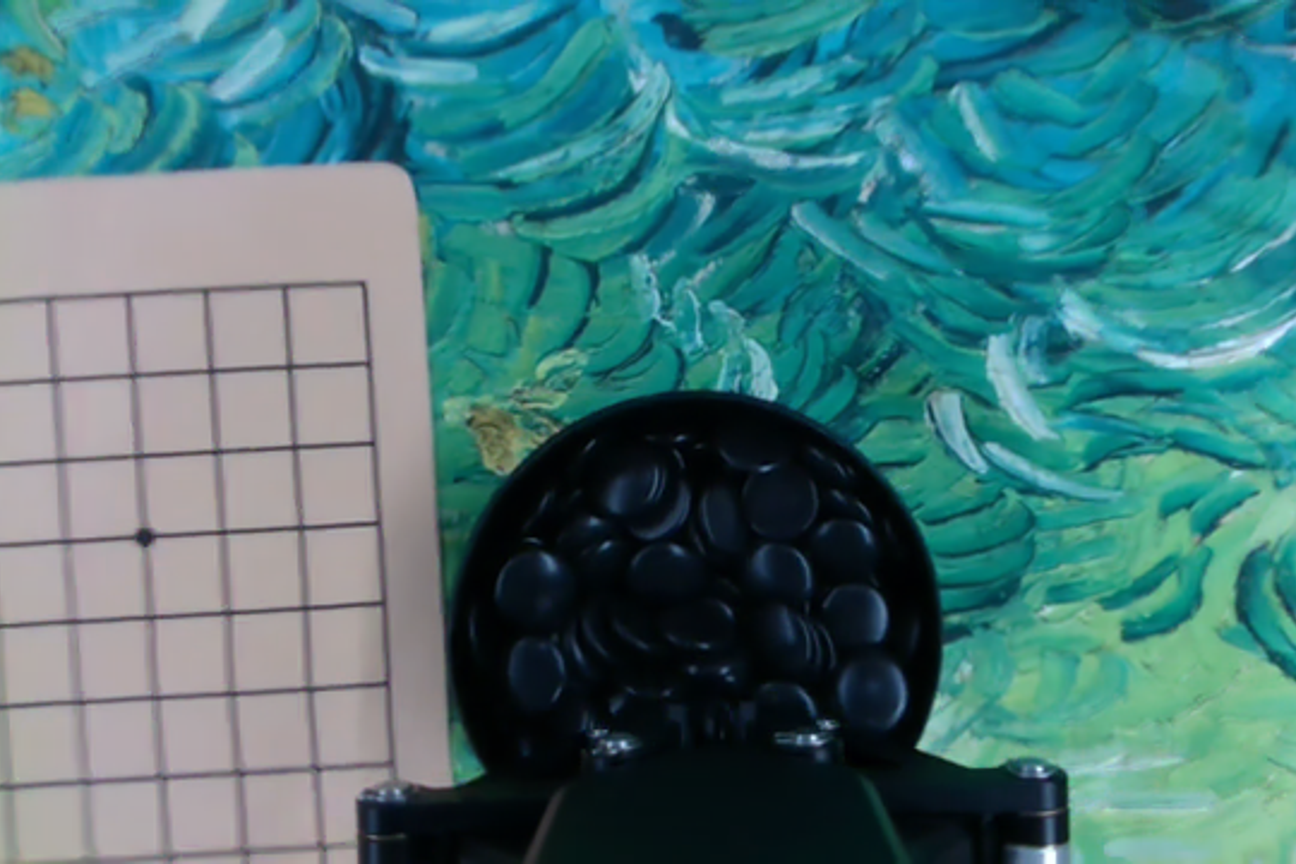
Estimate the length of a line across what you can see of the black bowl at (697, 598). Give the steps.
Actual size ~ 12.6 cm
Edge pixels: (454, 597), (930, 559)
Size in pixels = sqrt((930 - 454)**2 + (597 - 559)**2) = 478 px
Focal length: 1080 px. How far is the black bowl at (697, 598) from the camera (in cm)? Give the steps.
Depth = focal length * actual size / size in pixels = 1080 * 12.6 / 478 = 28.5 cm
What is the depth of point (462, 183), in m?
0.324
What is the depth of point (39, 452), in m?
0.320
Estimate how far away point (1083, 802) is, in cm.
33.4
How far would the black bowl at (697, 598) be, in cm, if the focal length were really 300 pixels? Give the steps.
Depth = focal length * actual size / size in pixels = 300 * 12.6 / 478 = 7.9 cm
